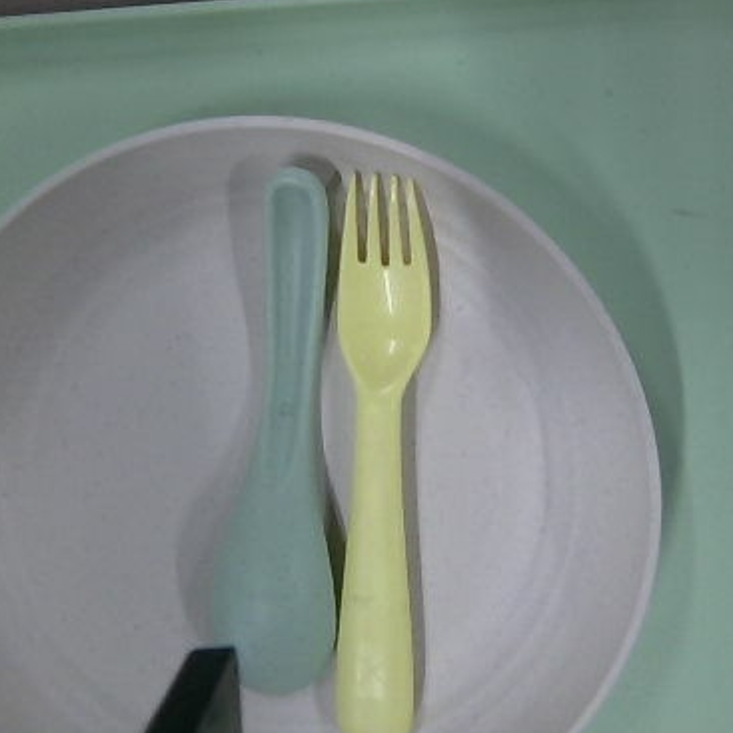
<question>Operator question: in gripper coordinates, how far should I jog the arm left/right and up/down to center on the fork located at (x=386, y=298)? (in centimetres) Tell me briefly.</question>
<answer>Move 2.7 centimetres to the left and 5.9 centimetres up.</answer>
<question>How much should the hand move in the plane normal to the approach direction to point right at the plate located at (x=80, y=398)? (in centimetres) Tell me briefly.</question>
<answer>Shift 11.3 centimetres to the left and 3.0 centimetres up.</answer>
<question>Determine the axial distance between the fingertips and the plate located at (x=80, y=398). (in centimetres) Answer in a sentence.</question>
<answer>The forward distance from the fingertips along the gripper's axis to the plate located at (x=80, y=398) is 9.9 centimetres.</answer>
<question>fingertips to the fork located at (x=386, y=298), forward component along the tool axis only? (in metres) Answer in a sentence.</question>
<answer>The approach-axis offset between the TCP and the fork located at (x=386, y=298) is 0.091 metres.</answer>
